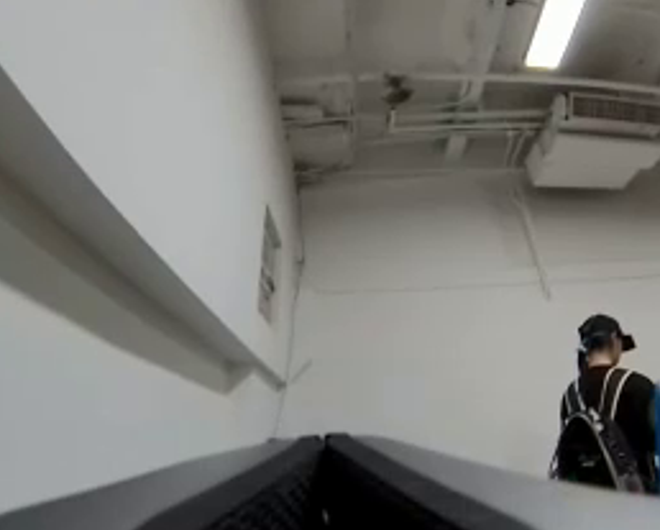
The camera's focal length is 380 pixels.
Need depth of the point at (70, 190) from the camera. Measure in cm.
Roughly 54.6 centimetres from the viewpoint.

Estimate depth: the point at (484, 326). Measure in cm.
About 238.0 centimetres from the camera.

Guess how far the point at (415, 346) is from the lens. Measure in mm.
Approximately 2347 millimetres.

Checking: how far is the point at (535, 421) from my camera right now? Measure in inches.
83.0 inches or so.

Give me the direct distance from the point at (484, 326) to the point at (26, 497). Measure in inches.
Looks like 94.9 inches.

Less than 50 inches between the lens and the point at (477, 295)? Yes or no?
no

